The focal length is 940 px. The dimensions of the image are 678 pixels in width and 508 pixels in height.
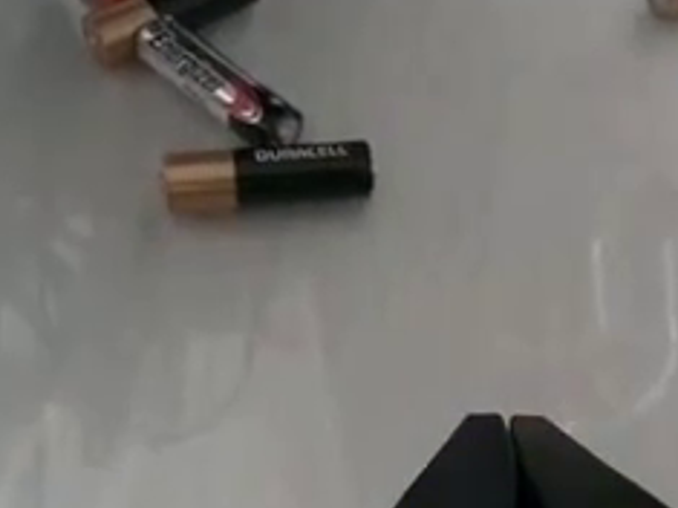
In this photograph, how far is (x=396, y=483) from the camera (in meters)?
0.188

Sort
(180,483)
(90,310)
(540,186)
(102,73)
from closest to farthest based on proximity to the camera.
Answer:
(180,483), (90,310), (540,186), (102,73)

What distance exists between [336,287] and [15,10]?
0.130 metres

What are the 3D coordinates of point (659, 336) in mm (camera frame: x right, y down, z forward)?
(73, 19, 209)

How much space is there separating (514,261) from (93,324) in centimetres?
9.7

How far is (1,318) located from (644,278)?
0.147 metres

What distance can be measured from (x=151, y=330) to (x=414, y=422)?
0.201 ft

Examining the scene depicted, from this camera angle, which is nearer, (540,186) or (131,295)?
(131,295)

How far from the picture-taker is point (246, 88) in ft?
0.792

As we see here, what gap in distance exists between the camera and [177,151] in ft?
0.791

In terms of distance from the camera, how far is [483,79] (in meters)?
0.259

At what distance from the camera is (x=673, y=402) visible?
0.652 ft

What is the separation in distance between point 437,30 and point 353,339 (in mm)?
107

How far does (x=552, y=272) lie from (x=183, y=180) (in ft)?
0.293

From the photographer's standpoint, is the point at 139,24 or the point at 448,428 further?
the point at 139,24

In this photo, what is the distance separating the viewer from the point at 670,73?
26.2 centimetres

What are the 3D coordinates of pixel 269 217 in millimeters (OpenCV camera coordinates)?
(-16, -8, 229)

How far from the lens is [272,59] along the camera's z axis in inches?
10.34

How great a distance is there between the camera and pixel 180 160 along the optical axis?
0.226 m

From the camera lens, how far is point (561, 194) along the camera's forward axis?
0.768 feet

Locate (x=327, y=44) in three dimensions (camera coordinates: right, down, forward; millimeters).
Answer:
(-3, -58, 266)

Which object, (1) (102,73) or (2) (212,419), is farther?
(1) (102,73)

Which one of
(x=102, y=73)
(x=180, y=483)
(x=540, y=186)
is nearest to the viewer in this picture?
(x=180, y=483)
